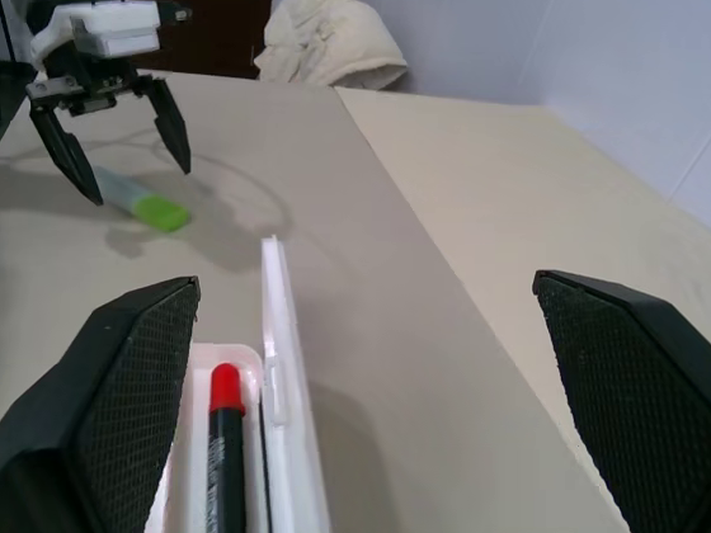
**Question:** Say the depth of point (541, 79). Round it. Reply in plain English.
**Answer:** From where the picture was taken, point (541, 79) is about 82 cm away.

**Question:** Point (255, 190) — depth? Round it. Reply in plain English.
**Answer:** The depth at point (255, 190) is 46 cm.

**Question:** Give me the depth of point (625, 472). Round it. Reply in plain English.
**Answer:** Point (625, 472) lies at roughly 8 cm from the camera.

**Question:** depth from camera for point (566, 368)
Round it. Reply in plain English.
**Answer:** Judging by eye, point (566, 368) is 9 cm from the camera.

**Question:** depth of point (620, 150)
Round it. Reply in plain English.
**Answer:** The camera is separated from point (620, 150) by 71 cm.

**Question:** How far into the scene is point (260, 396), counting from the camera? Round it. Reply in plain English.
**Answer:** The depth at point (260, 396) is 29 cm.

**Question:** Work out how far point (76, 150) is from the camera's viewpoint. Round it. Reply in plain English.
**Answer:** The distance between the lens and point (76, 150) is 33 cm.

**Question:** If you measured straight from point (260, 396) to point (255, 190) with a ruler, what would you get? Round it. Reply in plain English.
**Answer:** The distance from point (260, 396) to point (255, 190) is 23 cm.

